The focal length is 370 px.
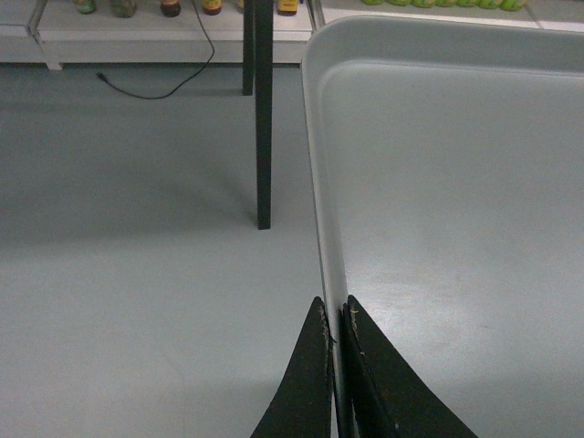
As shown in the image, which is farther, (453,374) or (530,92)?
(530,92)

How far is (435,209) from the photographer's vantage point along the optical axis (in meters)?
0.123

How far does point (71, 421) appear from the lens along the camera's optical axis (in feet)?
2.643

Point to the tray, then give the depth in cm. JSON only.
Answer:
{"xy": [456, 182], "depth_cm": 12.9}

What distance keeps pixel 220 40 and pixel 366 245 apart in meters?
1.365

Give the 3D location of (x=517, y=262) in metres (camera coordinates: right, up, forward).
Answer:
(0.074, -0.012, 0.122)

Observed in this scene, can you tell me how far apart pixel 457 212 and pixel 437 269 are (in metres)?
0.024

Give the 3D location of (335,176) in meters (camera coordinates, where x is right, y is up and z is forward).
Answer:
(0.013, 0.017, 0.127)

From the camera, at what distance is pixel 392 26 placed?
15.1 cm

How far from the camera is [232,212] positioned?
1.104 m

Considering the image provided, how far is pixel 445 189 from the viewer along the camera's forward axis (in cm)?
12.7

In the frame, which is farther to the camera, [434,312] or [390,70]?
[390,70]

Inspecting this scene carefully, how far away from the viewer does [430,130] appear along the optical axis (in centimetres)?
14.2

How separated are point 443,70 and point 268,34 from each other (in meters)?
0.654

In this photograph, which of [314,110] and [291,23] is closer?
[314,110]

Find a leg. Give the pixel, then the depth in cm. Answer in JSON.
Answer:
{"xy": [262, 119], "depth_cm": 83.5}

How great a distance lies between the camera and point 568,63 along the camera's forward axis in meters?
0.174

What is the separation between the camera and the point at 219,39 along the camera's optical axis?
4.174 feet

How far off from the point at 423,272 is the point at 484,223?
33 millimetres
